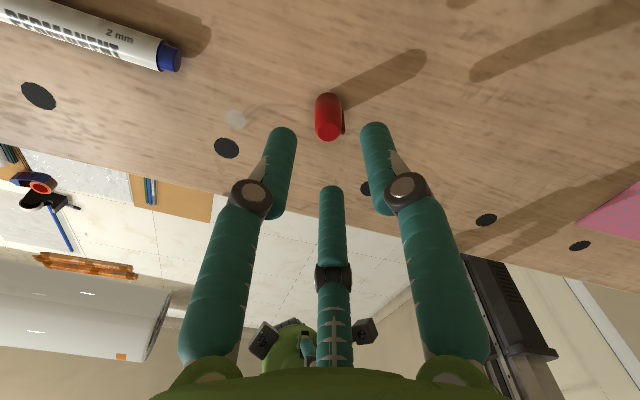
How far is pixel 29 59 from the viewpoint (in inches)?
6.33

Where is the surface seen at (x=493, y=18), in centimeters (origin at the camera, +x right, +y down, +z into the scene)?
(9.1, -9.6, 14.2)

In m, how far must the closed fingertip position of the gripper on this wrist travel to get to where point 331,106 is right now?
0.05

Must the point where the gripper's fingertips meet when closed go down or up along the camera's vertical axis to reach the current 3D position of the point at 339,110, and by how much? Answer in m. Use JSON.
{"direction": "up", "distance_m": 0.040}

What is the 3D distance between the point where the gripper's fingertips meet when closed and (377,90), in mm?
76

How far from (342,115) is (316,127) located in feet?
0.09

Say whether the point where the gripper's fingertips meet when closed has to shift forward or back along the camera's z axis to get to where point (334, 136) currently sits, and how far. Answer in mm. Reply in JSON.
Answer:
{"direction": "forward", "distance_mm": 26}

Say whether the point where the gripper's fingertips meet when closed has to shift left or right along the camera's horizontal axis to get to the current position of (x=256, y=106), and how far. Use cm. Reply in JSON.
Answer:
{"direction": "left", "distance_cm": 4.7}

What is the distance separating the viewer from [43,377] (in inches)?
83.50

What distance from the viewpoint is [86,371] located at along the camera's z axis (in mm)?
2223

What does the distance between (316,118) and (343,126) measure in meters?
0.02

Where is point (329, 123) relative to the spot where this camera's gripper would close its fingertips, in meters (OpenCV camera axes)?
(0.001, -0.029, 0.021)

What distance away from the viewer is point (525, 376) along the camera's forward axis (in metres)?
0.53

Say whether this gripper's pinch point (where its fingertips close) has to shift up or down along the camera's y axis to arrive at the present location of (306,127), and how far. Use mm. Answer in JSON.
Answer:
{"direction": "up", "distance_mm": 38}

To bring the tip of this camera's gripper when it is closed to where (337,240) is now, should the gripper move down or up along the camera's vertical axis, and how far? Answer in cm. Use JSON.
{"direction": "down", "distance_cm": 3.2}

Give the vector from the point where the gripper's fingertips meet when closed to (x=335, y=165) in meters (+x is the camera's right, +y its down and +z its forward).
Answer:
(0.008, -0.014, 0.084)

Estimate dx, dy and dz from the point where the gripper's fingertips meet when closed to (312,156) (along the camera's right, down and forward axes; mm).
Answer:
(-10, -20, 78)

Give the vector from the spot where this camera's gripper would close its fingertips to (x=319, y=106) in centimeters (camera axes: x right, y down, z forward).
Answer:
(-0.5, -4.3, 3.3)

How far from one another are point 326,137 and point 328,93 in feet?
0.11

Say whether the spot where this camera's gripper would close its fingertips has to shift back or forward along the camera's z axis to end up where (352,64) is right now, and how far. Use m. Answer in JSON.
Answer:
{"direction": "forward", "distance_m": 0.030}
